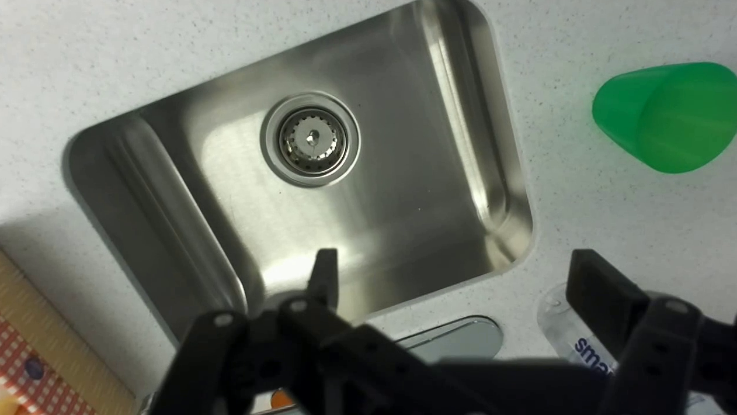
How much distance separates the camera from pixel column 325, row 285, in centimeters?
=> 13 centimeters
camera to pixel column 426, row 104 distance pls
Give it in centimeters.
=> 51 centimeters
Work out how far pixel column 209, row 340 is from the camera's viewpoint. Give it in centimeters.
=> 10 centimeters
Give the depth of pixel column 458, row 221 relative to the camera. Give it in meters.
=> 0.55 meters
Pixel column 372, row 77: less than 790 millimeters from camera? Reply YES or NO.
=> YES
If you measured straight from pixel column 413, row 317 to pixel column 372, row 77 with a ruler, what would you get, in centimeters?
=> 28 centimeters
